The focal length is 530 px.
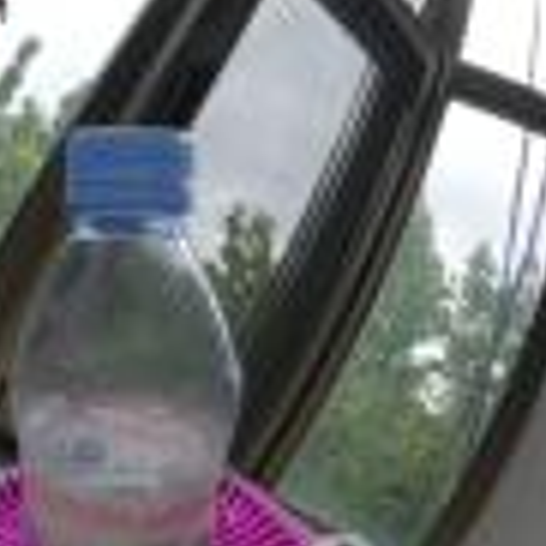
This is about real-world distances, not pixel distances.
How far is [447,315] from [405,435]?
0.269 metres

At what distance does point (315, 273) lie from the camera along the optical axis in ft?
3.425

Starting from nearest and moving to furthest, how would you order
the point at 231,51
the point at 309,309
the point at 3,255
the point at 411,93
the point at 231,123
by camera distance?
the point at 3,255
the point at 231,51
the point at 231,123
the point at 309,309
the point at 411,93

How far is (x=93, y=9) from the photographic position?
2.373 feet

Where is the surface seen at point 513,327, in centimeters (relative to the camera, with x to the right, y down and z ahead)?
(56.1, 12.0, 109.8)

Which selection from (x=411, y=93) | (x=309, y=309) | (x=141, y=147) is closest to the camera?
(x=141, y=147)

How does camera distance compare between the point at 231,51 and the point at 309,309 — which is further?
the point at 309,309

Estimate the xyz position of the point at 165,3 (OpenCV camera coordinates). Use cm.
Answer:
(-15.3, -44.4, 77.1)

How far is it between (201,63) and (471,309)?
77.6 cm

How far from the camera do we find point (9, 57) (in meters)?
0.656

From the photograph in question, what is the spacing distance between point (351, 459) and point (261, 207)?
0.559 metres

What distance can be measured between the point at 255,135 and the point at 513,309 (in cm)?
69.6

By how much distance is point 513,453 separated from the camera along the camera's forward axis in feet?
3.194

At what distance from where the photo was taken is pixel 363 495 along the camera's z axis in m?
1.052

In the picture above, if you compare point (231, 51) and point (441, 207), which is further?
point (441, 207)

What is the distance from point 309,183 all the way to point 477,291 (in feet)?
1.506

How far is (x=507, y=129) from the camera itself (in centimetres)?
119.8

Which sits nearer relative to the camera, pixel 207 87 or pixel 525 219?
pixel 207 87

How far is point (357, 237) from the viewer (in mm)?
1020

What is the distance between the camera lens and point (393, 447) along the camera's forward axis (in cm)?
107.0

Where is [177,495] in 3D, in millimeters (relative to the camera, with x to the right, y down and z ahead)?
(-17, 44, 96)

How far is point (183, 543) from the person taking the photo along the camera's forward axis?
0.103m
